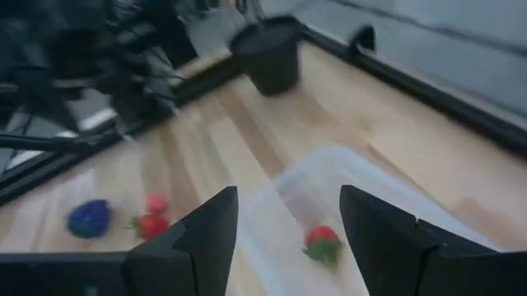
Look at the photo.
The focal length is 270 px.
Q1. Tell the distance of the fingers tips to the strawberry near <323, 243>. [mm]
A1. 153 mm.

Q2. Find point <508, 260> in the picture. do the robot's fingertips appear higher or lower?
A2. Higher.

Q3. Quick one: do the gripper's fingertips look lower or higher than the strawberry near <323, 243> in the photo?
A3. Higher.

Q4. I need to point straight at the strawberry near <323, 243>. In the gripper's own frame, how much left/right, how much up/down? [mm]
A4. Right by 42 mm, down by 108 mm.

